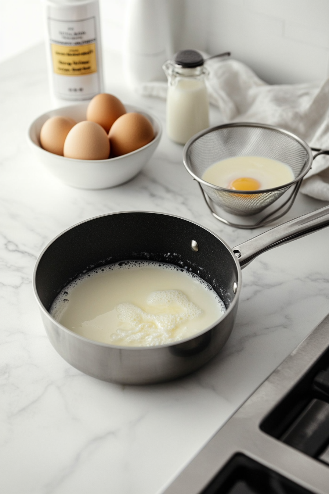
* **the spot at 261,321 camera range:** 28.8 inches
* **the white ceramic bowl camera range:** 33.3 inches
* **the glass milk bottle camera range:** 36.2 inches
